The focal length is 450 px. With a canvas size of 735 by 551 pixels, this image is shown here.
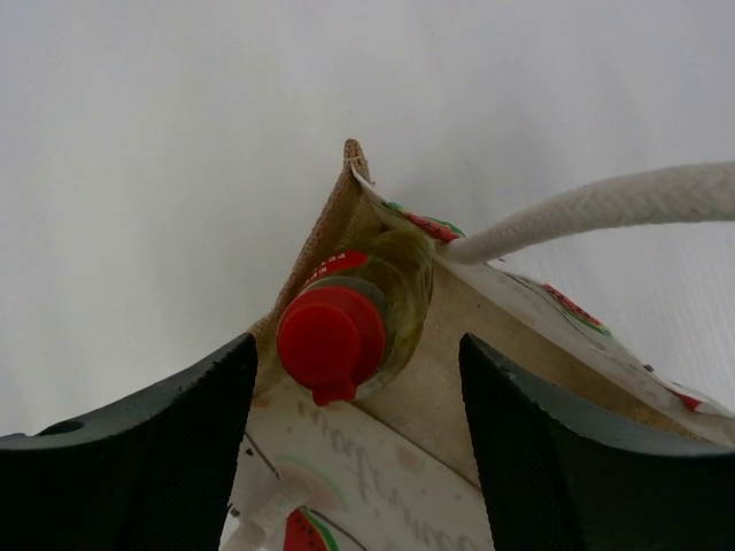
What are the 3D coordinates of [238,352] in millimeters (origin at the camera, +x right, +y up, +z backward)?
(-35, -20, -124)

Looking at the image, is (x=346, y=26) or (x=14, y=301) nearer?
(x=346, y=26)

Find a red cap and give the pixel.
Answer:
(339, 333)

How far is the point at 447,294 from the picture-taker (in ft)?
1.006

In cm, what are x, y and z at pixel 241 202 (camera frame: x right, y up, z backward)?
(-9.1, 5.6, -32.7)

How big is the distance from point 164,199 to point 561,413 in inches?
12.76

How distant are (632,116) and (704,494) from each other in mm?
315

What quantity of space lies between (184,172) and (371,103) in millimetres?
147

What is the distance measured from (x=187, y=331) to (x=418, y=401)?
0.573 feet

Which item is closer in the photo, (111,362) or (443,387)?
(443,387)

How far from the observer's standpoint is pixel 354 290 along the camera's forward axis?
0.395 feet

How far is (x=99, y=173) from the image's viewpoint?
0.341 meters

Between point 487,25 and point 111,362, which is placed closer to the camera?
point 487,25

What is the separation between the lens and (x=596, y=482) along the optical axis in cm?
6.0

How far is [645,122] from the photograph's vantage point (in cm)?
29.4

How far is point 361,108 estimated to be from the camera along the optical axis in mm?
317

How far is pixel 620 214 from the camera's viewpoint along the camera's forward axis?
80 mm

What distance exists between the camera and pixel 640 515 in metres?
0.055
